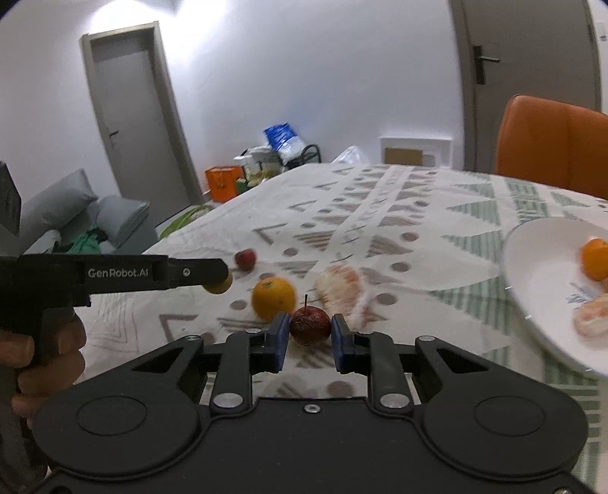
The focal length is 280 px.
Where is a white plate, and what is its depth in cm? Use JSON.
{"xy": [547, 284], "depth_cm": 19.4}
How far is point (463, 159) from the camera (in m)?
1.448
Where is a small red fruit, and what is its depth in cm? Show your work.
Pixel: (311, 325)
Edges: (294, 339), (322, 310)
Span in pixels = sqrt((322 - 294)**2 + (339 - 310)**2) = 40 px
True span ~ 1.9 cm
Depth = focal length * true span / span in pixels = 280 * 1.9 / 40 = 13.3 cm
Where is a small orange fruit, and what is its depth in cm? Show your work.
Pixel: (273, 295)
Edges: (252, 307), (294, 288)
Span in pixels = sqrt((294 - 252)**2 + (307 - 288)**2) = 46 px
True span ~ 3.8 cm
Depth = focal length * true span / span in pixels = 280 * 3.8 / 46 = 23.1 cm
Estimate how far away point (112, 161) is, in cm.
194.7
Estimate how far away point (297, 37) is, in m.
1.531
